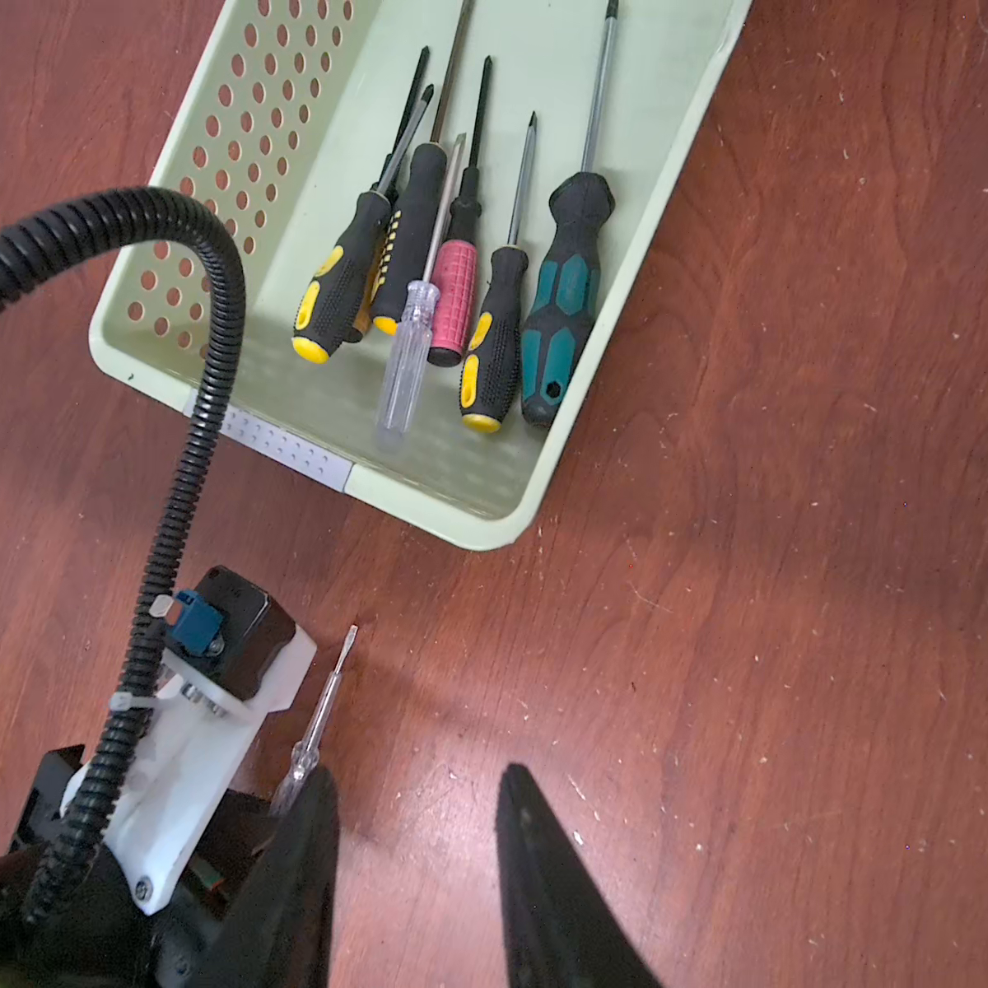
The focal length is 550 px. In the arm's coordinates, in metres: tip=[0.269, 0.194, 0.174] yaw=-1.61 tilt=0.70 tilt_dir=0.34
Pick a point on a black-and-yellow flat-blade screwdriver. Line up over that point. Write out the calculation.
Black-and-yellow flat-blade screwdriver: at (407, 244)
Where the gripper would land: (527, 666)
Gap right in the picture ≈ -0.048 m
Gap up in the picture ≈ 0.188 m
Picture right, in the arm's axes = (cos(yaw), sin(yaw)) = (cos(-1.61), sin(-1.61)) = (-0.039, -0.999)
Picture up, in the arm's axes = (-sin(yaw), cos(yaw)) = (0.999, -0.039)
Move = gap right · picture right + gap up · picture up = -0.048 · (-0.039, -0.999) + 0.188 · (0.999, -0.039) = (0.190, 0.041) m
New position = tip + move = (0.269, 0.194) + (0.190, 0.041) = (0.459, 0.235) m
Distance to move = √(0.190² + 0.041²) = 0.194 m
Lined up before the move (within 0.02 m)? 0.194 ≥ 0.02, so no
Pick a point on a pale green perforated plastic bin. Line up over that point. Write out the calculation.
Pale green perforated plastic bin: at (286, 121)
Where the gripper would land: (527, 666)
Gap right in the picture ≈ -0.113 m
Gap up in the picture ≈ 0.262 m
Picture right, in the arm's axes = (cos(yaw), sin(yaw)) = (cos(-1.61), sin(-1.61)) = (-0.039, -0.999)
Picture up, in the arm's axes = (-sin(yaw), cos(yaw)) = (0.999, -0.039)
Move = gap right · picture right + gap up · picture up = -0.113 · (-0.039, -0.999) + 0.262 · (0.999, -0.039) = (0.266, 0.103) m
New position = tip + move = (0.269, 0.194) + (0.266, 0.103) = (0.535, 0.297) m
Distance to move = √(0.266² + 0.103²) = 0.285 m
Lined up before the move (within 0.02 m)? 0.285 ≥ 0.02, so no
